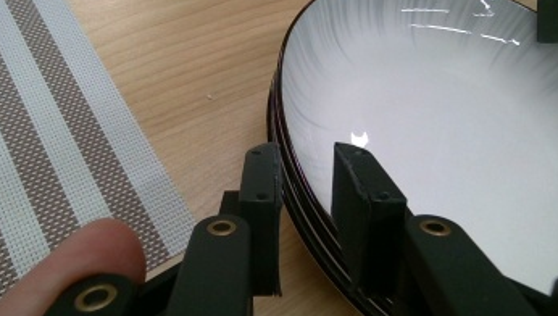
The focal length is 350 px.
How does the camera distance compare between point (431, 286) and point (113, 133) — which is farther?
point (113, 133)

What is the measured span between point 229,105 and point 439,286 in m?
0.136

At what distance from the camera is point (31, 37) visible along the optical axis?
6.50 inches

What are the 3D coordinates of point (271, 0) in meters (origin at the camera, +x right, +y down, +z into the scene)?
(-0.005, -0.100, 0.221)

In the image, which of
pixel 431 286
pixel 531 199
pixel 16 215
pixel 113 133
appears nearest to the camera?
pixel 431 286

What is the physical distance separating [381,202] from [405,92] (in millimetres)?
130

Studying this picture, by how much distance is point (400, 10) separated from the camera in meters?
0.180

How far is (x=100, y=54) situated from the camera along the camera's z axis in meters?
0.170

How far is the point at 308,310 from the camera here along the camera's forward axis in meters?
0.135

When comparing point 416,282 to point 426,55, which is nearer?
point 416,282

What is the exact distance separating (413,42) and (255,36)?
3.45 inches

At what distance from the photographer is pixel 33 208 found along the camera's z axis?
5.06 inches

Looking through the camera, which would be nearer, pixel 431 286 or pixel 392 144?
pixel 431 286

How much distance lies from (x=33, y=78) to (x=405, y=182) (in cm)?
17.7

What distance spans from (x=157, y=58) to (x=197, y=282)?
0.486 feet

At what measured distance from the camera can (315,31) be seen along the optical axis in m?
0.154

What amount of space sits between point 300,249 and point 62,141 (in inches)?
4.29

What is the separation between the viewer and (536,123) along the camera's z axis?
191 mm

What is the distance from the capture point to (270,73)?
0.625 ft

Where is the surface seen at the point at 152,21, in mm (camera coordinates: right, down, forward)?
(-69, -74, 188)

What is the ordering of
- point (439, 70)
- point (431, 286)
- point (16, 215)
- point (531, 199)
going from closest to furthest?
1. point (431, 286)
2. point (16, 215)
3. point (531, 199)
4. point (439, 70)

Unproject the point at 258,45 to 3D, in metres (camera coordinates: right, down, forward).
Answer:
(-0.011, -0.064, 0.198)

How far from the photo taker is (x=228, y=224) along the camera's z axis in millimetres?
71
